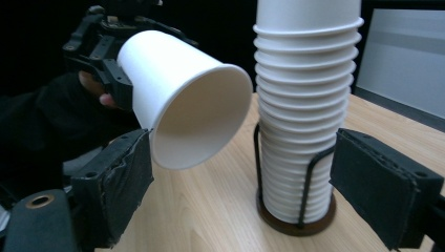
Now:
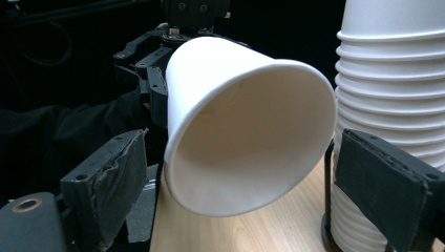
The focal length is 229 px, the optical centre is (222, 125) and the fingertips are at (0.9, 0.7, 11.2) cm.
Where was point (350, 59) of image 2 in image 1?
[264, 50]
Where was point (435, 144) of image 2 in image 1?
[327, 120]
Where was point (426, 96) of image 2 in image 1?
[317, 81]
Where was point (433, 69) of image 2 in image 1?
[321, 60]
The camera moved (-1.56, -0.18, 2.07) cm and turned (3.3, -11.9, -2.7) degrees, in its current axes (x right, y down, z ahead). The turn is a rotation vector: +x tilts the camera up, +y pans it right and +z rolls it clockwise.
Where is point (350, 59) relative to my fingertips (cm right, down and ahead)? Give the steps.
Same point in image 1: (264, 50)
Lens distortion: small
Corrected for the turn = (264, 50) rotated by (-3.3, 11.9, 2.7) degrees = (318, 63)
Parallax in x = 318 − 350 = -32 px
Pixels from centre = 318 − 222 = 96 px
Depth = (focal length × move right − pixels from centre × move ahead) ÷ parallax = (229 × (-1.56) − 96 × 2.07) ÷ (-32) = (-357.24 − 198.72) ÷ (-32) = -555.96 ÷ (-32) = 17.4 cm
Right of the camera = (x − centre x) × depth ÷ focal length = (350 − 222) × 17.4 ÷ 229 = 9.7 cm
Down from the camera = (y − centre y) × depth ÷ focal length = (59 − 125) × 17.4 ÷ 229 = -5.0 cm
Offset = (right, down, depth) − fingertips = (9.7, -5.0, 17.4) − (0.9, 0.7, 11.2) = (8.8, -5.7, 6.2) cm
Is that point where the fingertips would close? no
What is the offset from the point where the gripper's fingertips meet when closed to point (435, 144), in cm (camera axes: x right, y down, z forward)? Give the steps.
Same point in image 1: (327, 120)
Lens distortion: small
Corrected for the turn = (327, 120) rotated by (-3.3, 11.9, 2.7) degrees = (392, 140)
Parallax in x = 392 − 435 = -43 px
Pixels from centre = 392 − 222 = 170 px
Depth = (focal length × move right − pixels from centre × move ahead) ÷ parallax = (229 × (-1.56) − 170 × 2.07) ÷ (-43) = (-357.24 − 351.9) ÷ (-43) = -709.14 ÷ (-43) = 16.5 cm
Right of the camera ≈ 15.5 cm
Down from the camera ≈ 1.4 cm
Offset = (right, down, depth) − fingertips = (15.5, 1.4, 16.5) − (0.9, 0.7, 11.2) = (14.6, 0.7, 5.3) cm
Is that point where the fingertips would close? no
